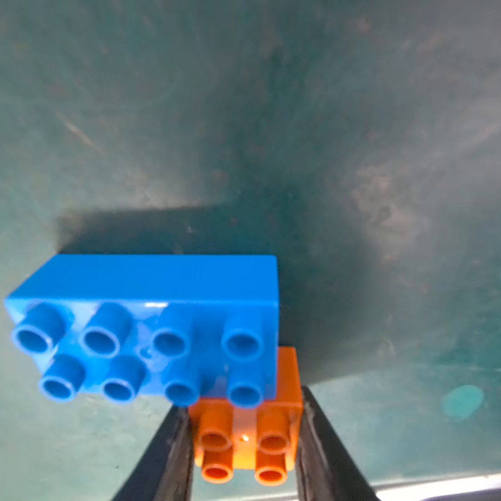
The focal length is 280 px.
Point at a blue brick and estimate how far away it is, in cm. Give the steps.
Location: (130, 326)
Endpoints: (13, 330), (277, 331)
Apparent span = √((277 - 13)² + (331 - 330)²) = 264 px
Actual span ≈ 6.1 cm
Depth = focal length × actual span / apparent span = 280 × 6.1 / 264 = 6.5 cm
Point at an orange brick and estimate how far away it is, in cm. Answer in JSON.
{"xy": [258, 433], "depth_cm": 7.7}
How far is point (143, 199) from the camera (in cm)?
7.4
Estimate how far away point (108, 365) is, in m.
0.07
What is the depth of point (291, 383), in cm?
8.1
